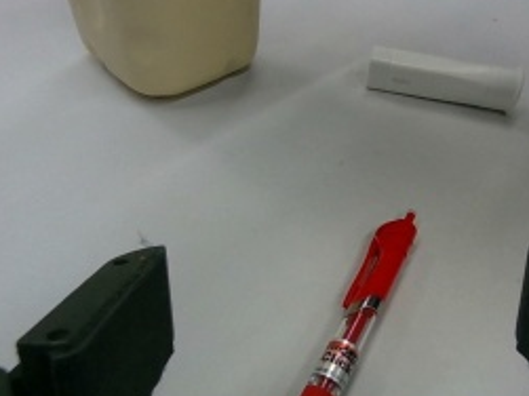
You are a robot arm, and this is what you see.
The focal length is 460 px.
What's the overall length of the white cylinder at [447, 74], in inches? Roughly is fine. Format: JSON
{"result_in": 3}
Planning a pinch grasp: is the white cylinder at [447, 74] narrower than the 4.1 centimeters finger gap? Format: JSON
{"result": true}
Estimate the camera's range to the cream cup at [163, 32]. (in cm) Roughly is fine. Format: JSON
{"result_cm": 22}
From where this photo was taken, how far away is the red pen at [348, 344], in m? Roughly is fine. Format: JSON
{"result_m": 0.16}
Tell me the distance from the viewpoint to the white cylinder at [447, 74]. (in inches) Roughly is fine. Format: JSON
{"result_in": 10}
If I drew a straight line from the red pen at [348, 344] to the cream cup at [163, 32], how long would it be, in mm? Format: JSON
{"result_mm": 167}
